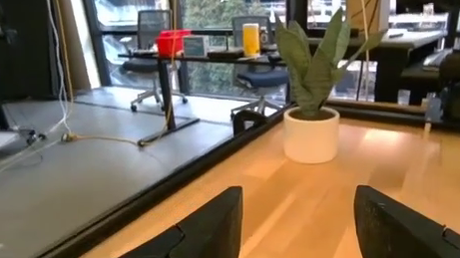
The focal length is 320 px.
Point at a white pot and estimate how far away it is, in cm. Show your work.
Location: (310, 128)
Endpoints: (282, 135), (337, 135)
Apparent size = 337 - 282 = 55 px
True size ~ 9.3 cm
Distance = focal length * true size / apparent size = 320 * 9.3 / 55 = 54.1 cm
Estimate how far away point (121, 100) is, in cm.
443.2
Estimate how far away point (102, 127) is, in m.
3.53
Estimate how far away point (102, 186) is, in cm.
232.5
